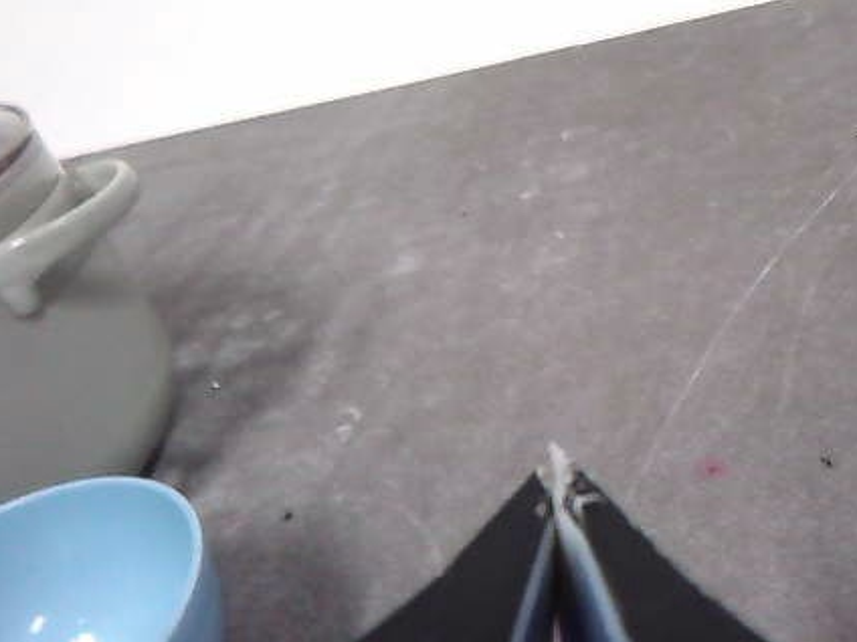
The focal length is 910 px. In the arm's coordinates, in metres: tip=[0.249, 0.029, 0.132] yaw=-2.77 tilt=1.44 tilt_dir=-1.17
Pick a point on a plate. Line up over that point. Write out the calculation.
Plate: at (37, 612)
Where the gripper would land: below the image
Offset right in the image ≈ -0.190 m
Offset up in the image ≈ 0.102 m
Image right, in the arm's axes = (cos(yaw), sin(yaw)) = (cos(-2.77), sin(-2.77)) = (-0.932, -0.363)
Image up, in the arm's axes = (-sin(yaw), cos(yaw)) = (0.363, -0.932)
Move = offset right * image right + offset up * image up = -0.190 * (-0.932, -0.363) + 0.102 * (0.363, -0.932) = (0.214, -0.026) m
Goal = tip + move = (0.249, 0.029) + (0.214, -0.026) = (0.463, 0.003) m
Distance to move = sqrt(0.214^2 + (-0.026)^2) = 0.216 m
Lined up before the move (within 0.02 m)? 0.216 >= 0.02, so no
